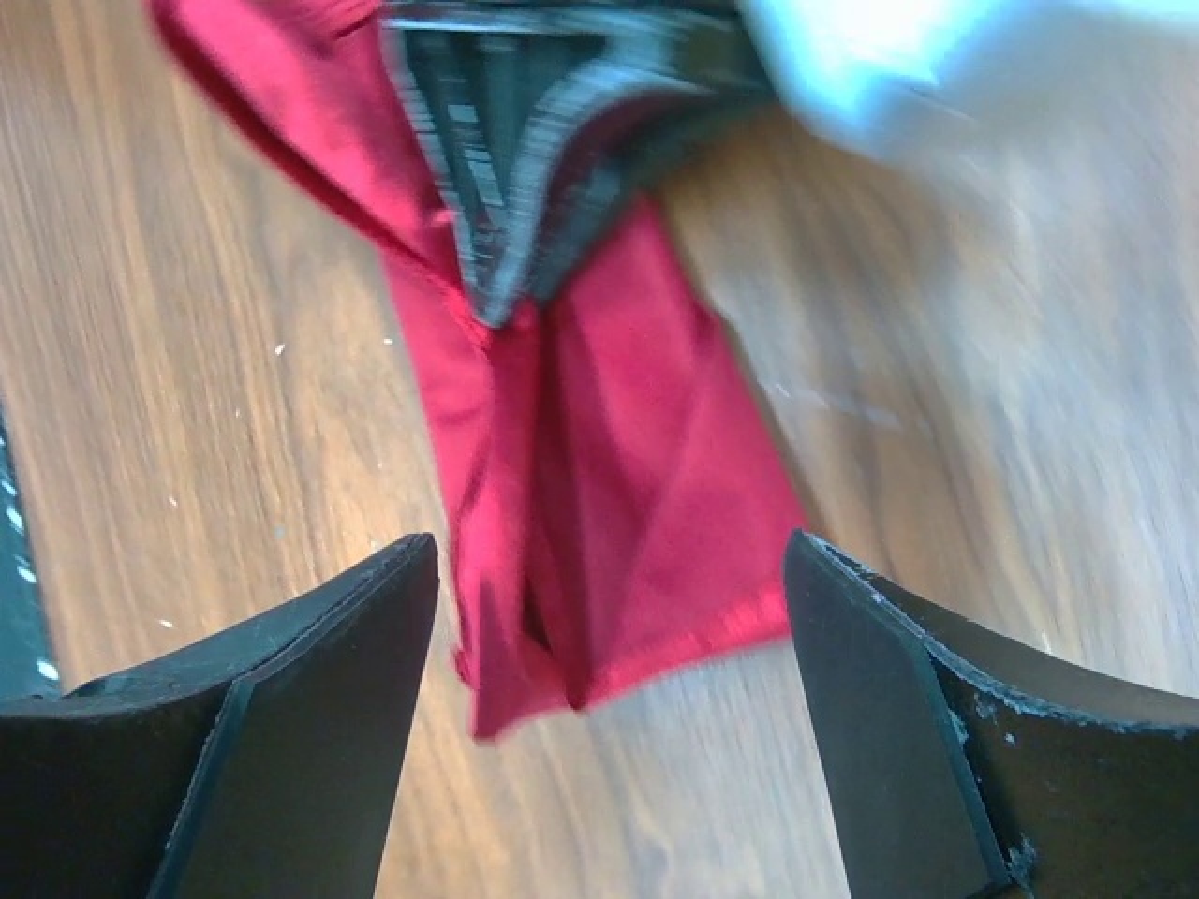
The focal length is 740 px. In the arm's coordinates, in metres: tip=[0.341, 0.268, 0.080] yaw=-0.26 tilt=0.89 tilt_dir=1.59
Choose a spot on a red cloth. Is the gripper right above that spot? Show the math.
Red cloth: pixel (619, 495)
Where the gripper would land: (679, 518)
Gap right in the picture ≈ -0.019 m
Gap up in the picture ≈ 0.006 m
Picture right, in the arm's axes = (cos(yaw), sin(yaw)) = (cos(-0.26), sin(-0.26)) = (0.966, -0.257)
Picture up, in the arm's axes = (-sin(yaw), cos(yaw)) = (0.257, 0.966)
Move = gap right × picture right + gap up × picture up = -0.019 × (0.966, -0.257) + 0.006 × (0.257, 0.966) = (-0.017, 0.011) m
Goal = tip + move = (0.341, 0.268) + (-0.017, 0.011) = (0.324, 0.279) m
Length of the move = √((-0.017)² + 0.011²) = 0.02025 m
Lined up (within 0.02 m)? 0.02025 ≥ 0.02, so no
